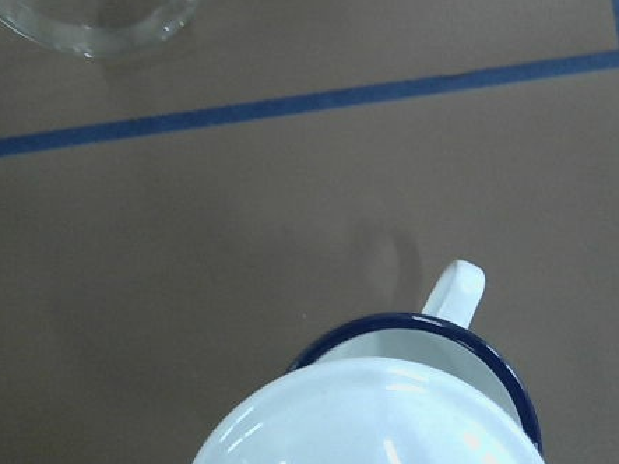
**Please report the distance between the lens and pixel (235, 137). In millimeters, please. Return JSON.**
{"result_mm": 361}

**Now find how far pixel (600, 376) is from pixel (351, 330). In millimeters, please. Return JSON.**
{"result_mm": 169}

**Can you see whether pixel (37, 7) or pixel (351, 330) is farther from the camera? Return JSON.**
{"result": "pixel (37, 7)"}

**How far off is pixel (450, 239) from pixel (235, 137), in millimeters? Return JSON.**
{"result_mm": 130}

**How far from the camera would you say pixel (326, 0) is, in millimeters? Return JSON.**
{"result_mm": 365}

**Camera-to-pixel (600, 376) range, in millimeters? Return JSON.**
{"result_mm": 344}

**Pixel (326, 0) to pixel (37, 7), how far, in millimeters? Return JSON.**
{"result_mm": 160}

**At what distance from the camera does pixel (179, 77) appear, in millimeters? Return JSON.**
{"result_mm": 365}

